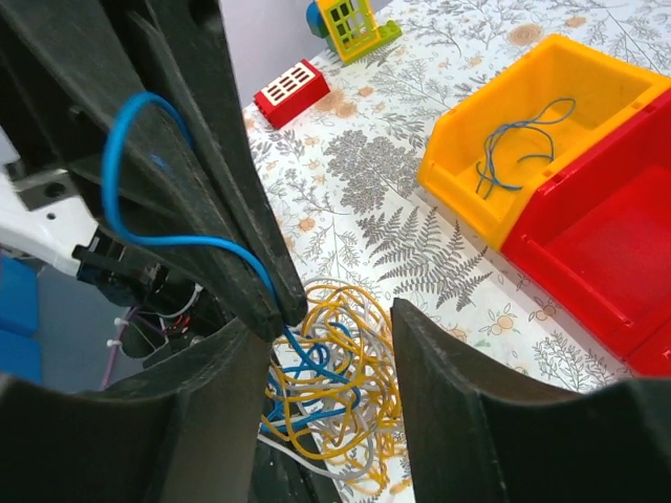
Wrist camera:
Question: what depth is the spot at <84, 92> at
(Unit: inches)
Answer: about 3.4 in

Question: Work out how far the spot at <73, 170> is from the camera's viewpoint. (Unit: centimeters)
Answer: about 12.1 cm

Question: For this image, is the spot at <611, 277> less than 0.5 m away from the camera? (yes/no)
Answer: yes

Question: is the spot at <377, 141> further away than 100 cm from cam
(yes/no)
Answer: no

